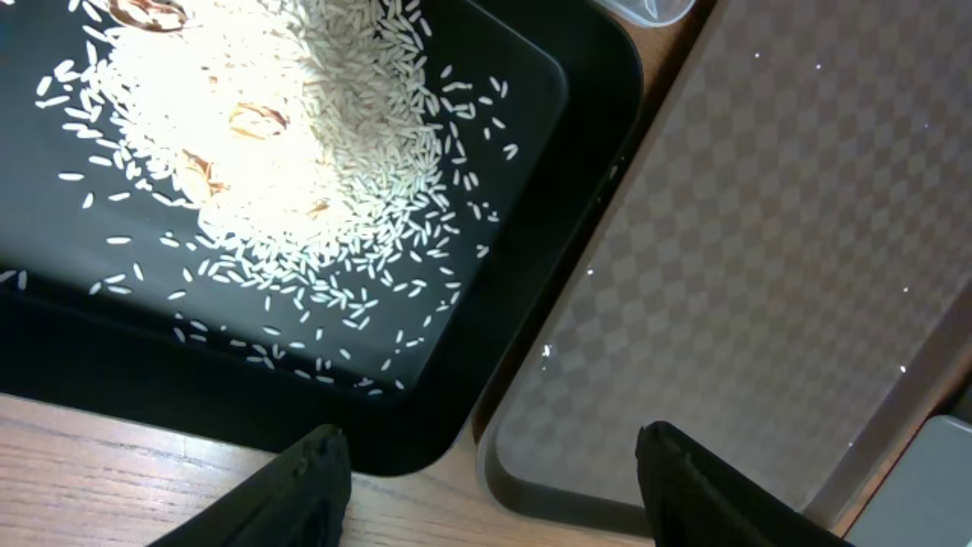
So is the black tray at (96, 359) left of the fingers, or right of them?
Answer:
Left.
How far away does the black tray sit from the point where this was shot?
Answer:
17.0 cm.
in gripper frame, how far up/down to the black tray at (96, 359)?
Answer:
Down: 2.9 cm.
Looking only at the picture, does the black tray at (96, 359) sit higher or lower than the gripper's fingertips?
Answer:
Higher.
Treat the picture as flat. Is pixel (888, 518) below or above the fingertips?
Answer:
Below.
